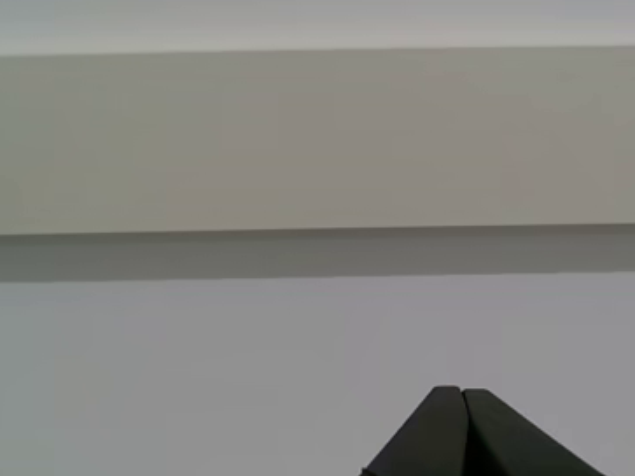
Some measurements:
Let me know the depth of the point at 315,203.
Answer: ~45.8 cm
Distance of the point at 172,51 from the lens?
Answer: ~44.0 cm
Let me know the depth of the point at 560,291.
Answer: ~49.4 cm
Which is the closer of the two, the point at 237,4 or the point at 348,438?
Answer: the point at 237,4
